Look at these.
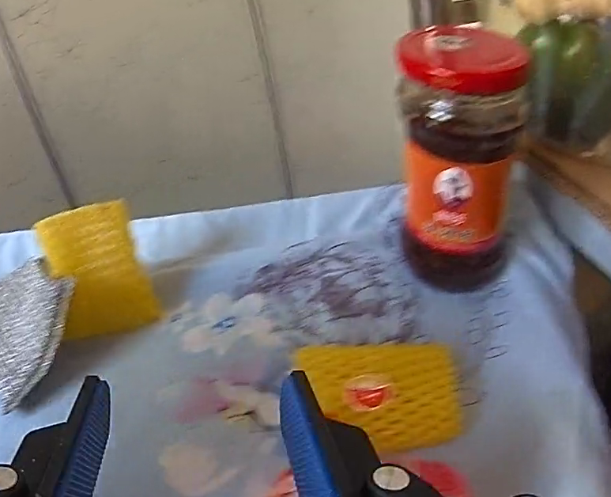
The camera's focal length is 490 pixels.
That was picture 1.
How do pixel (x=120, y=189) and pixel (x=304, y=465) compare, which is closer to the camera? pixel (x=304, y=465)
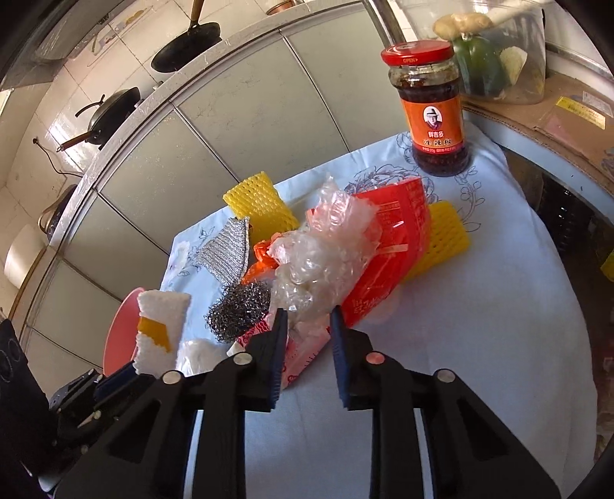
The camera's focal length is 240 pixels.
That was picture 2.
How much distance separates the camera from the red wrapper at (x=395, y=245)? approximately 0.112 m
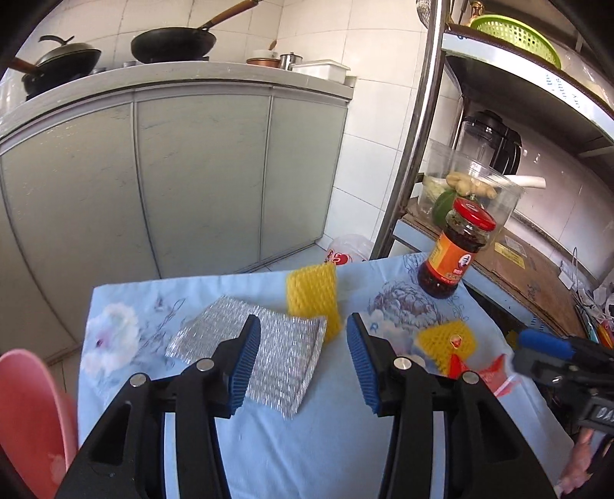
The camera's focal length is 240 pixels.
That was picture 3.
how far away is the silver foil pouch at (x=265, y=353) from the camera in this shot approximately 0.186 m
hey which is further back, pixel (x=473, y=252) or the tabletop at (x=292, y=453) pixel (x=473, y=252)
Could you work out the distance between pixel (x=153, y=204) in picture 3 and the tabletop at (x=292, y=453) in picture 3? approximately 0.617 m
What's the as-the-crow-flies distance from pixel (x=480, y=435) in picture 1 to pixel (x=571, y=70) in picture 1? approximately 0.232 m
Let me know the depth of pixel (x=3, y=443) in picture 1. approximately 0.217 m
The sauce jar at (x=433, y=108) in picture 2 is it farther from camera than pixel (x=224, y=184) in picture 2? no
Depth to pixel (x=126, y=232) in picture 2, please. approximately 0.679 m
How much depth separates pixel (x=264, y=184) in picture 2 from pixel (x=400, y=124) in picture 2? approximately 0.575 m
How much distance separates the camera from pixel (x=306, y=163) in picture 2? approximately 0.800 m
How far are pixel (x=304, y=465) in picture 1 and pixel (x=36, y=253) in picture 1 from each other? approximately 0.317 m
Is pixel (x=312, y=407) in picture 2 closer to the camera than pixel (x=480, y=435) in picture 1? yes
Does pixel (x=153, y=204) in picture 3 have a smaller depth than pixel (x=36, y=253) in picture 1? no
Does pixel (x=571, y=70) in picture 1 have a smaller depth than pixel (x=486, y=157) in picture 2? no
